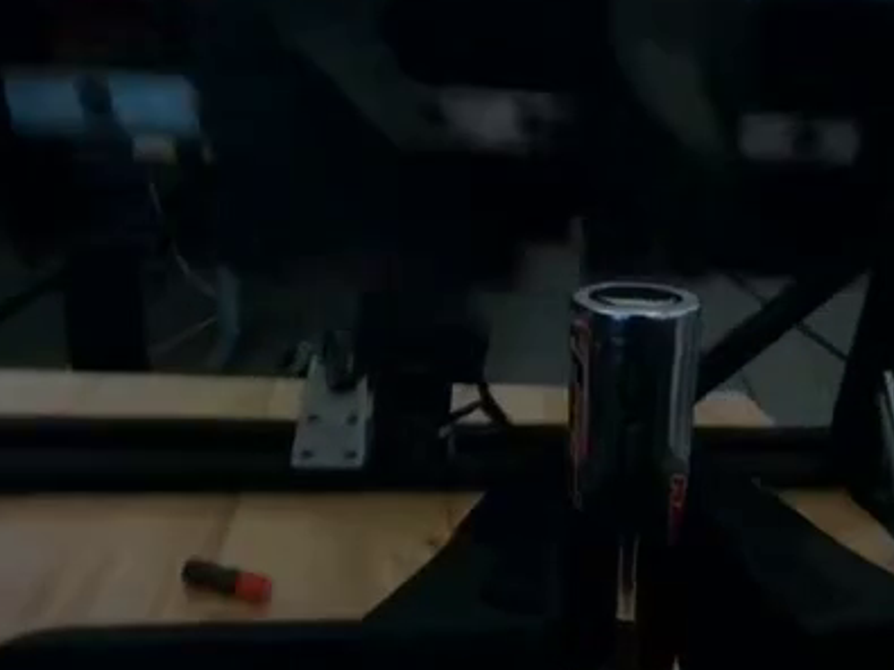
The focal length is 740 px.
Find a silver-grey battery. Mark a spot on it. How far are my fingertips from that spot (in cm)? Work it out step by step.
Where the fingertips would meet: at (616, 472), depth ≈ 11.0 cm
Silver-grey battery: at (637, 318), depth ≈ 7.9 cm
Ahead = object depth − fingertip depth = 7.9 − 11.0 = -3.1 cm
Right of the fingertips ≈ -0.1 cm
Down from the fingertips ≈ -2.2 cm
Straight-line distance = √(ahead² + right² + down²) = √((-3.1)² + (-0.1)² + (-2.2)²) = 3.8 cm
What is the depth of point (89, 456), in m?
0.493
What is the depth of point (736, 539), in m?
0.073
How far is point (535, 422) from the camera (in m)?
0.613
